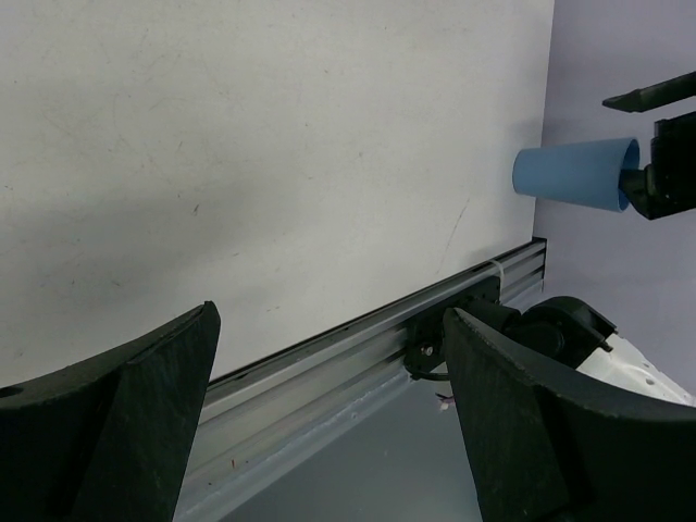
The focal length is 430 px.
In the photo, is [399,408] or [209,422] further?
[399,408]

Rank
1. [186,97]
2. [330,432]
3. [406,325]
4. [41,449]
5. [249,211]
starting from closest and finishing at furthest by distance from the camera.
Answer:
[41,449]
[186,97]
[249,211]
[330,432]
[406,325]

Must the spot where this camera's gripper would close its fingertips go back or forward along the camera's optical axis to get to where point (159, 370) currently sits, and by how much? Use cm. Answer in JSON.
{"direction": "back", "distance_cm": 4.6}

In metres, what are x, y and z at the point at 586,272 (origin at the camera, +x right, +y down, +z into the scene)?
(0.377, 0.013, 0.662)

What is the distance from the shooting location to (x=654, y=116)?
0.56 m

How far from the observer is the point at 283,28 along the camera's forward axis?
0.27m

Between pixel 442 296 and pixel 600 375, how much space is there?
164mm

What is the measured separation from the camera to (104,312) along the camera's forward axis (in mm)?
219

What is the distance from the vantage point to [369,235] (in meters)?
0.36

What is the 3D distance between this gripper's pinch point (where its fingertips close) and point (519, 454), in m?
0.08

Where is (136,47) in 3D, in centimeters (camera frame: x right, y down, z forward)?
(-10.4, -10.7, 20.8)

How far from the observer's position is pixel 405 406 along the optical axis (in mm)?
454

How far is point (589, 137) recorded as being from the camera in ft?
2.02

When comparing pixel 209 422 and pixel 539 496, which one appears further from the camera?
pixel 209 422

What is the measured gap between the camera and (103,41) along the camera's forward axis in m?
0.20

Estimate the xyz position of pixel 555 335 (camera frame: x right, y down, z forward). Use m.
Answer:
(0.192, 0.066, 0.390)

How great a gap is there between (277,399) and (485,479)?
236 millimetres

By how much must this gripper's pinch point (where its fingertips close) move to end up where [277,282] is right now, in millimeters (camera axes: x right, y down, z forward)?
(-42, -5, 150)

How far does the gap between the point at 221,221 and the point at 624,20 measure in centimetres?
61.3

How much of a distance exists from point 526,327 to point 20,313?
39.2cm

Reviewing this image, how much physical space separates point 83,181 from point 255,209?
10.0 centimetres

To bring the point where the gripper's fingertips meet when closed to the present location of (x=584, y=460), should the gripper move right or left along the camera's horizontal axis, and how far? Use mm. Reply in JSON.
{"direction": "right", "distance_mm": 40}

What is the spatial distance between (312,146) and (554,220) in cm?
51.8

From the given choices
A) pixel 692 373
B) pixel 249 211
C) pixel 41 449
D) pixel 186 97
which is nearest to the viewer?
pixel 41 449

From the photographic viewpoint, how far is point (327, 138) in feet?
1.02

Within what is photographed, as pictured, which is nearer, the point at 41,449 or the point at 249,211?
the point at 41,449

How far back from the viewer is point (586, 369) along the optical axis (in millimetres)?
378
